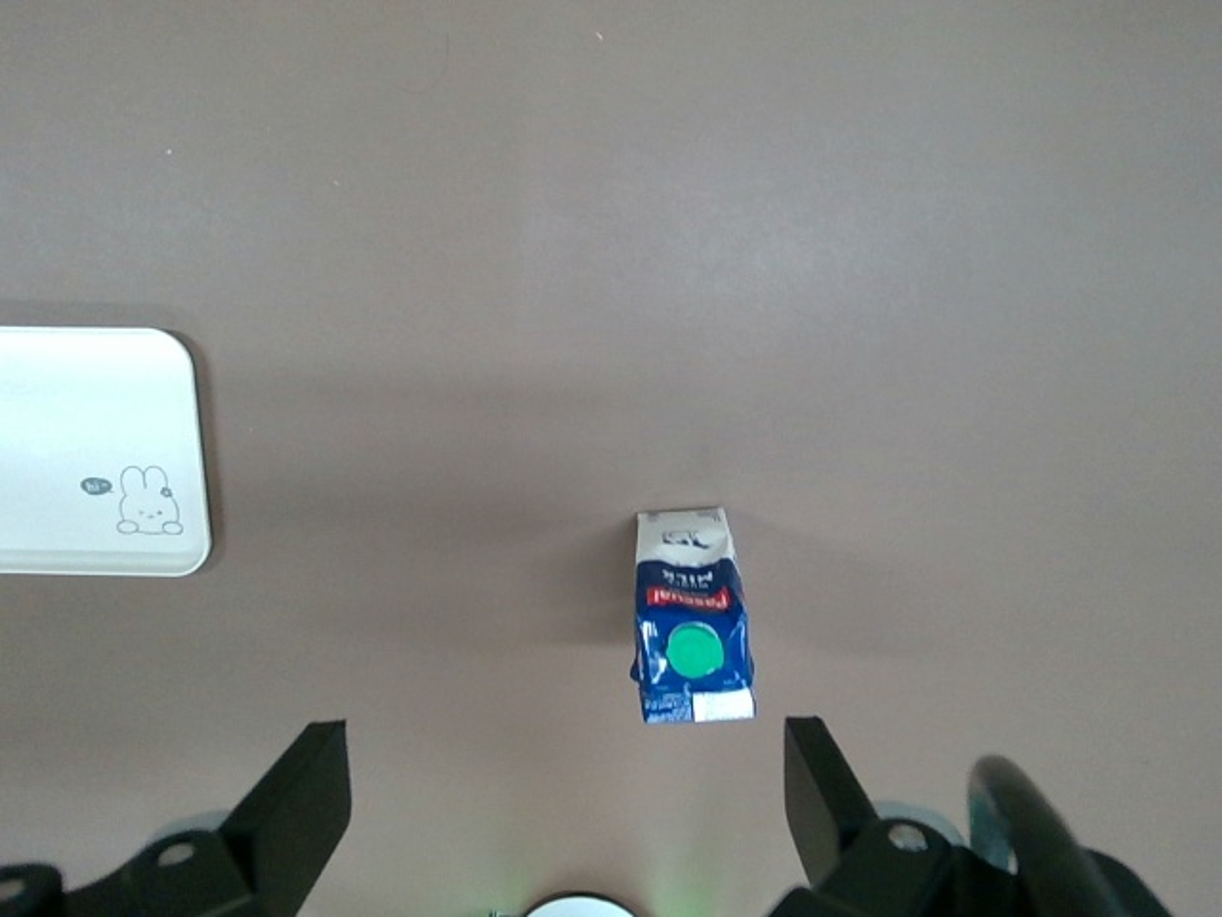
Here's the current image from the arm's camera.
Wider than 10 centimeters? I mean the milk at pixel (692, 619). Nope.
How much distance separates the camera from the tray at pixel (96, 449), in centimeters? It's roughly 63.4 centimeters from the lens.
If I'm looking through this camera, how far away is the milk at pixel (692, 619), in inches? 18.2 inches.
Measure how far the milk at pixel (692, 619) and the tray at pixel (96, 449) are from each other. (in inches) Straight line: 21.2 inches.
